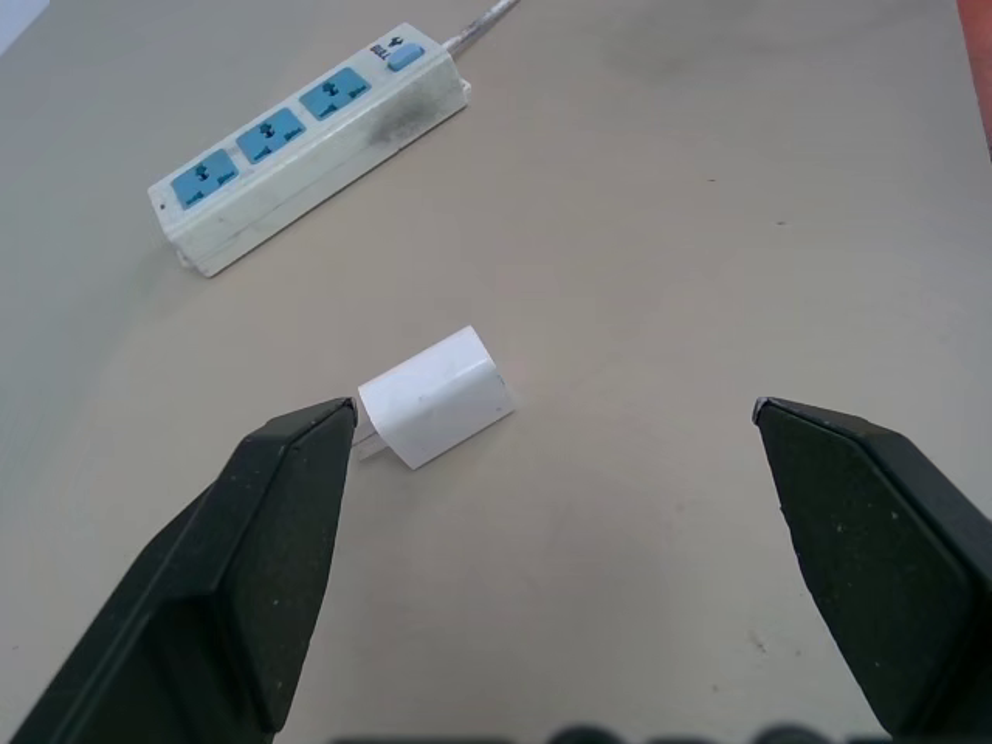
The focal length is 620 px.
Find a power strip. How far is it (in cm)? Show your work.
Position in the image: (318, 140)
Edges: (169, 239), (449, 53)
Span in pixels = sqrt((449 - 169)**2 + (239 - 53)**2) = 336 px
Actual span ~ 15.8 cm
Distance from the camera = focal length * actual span / span in pixels = 620 * 15.8 / 336 = 29.2 cm
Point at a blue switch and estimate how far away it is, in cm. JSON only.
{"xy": [408, 53], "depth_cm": 29.5}
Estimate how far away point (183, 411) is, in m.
0.252
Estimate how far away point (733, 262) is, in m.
0.223
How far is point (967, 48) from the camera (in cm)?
24.7
